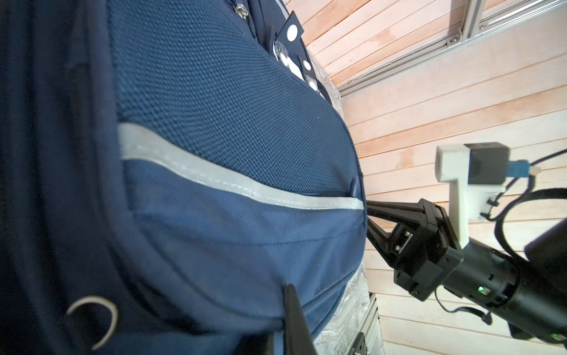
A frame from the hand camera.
Input: Report the depth value at pixel (444, 89). Measure in millimetres. Number only.
Output: 638
Input: Work out how far pixel (257, 72) is from the camera's viewpoint. Measure in millimetres. Number only.
Output: 117
Input: whether pixel (400, 232) is farther from the viewer than pixel (172, 54)
(yes/no)
Output: yes
Input: Quick one: depth of pixel (216, 37) in millimetres? Number only.
Output: 95
Input: Looking at this photo, what's the depth of pixel (379, 203) in millimetres? Number only.
Output: 246
Input: depth of pixel (366, 308)
Measure in millimetres. Number only.
Output: 613
Input: How far is it from pixel (366, 308) over to pixel (379, 203) in millimetres? Number only.
Output: 521
